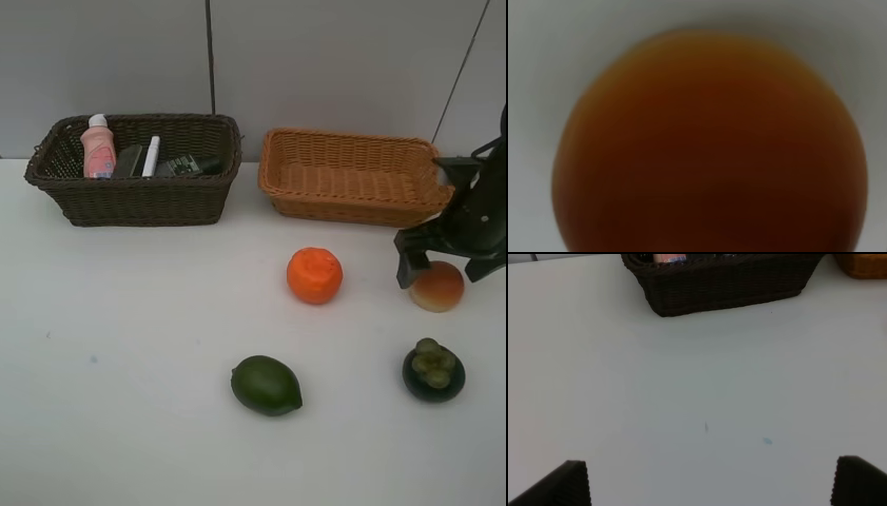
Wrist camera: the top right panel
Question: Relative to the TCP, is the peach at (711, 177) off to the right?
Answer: yes

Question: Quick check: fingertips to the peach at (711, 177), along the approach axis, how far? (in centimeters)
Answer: Roughly 1.8 centimeters.

